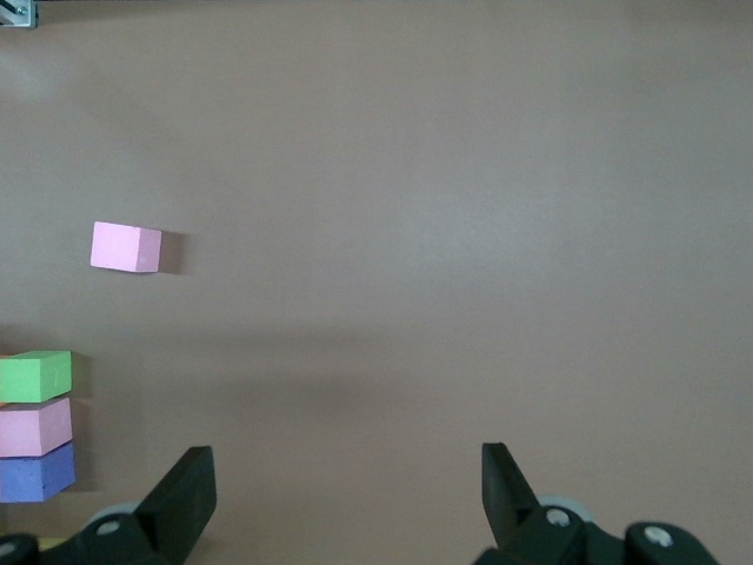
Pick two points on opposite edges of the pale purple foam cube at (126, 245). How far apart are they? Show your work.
Physical size ≈ 5.9 cm
Edge pixels: (123, 270), (129, 226)
Size in the image = √((129 − 123)² + (270 − 226)²) = 44 px
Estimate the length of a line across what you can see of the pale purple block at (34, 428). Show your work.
Physical size ≈ 6.9 cm
Edge pixels: (34, 404), (36, 455)
Size in the image = √((36 − 34)² + (455 − 404)²) = 51 px
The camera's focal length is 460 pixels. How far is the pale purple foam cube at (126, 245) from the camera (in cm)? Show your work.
Distance = focal length × physical size ÷ size in the image = 460 × 5.9 ÷ 44 = 61.7 cm
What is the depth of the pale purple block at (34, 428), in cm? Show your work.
Distance = focal length × physical size ÷ size in the image = 460 × 6.9 ÷ 51 = 62.2 cm
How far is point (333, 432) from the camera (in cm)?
65.5
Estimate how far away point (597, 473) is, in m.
0.641
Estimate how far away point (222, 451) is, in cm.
66.3
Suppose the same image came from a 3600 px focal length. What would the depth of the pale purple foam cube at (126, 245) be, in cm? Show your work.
Distance = focal length × physical size ÷ size in the image = 3600 × 5.9 ÷ 44 = 482.7 cm
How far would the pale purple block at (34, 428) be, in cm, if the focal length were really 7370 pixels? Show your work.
Distance = focal length × physical size ÷ size in the image = 7370 × 6.9 ÷ 51 = 997.1 cm
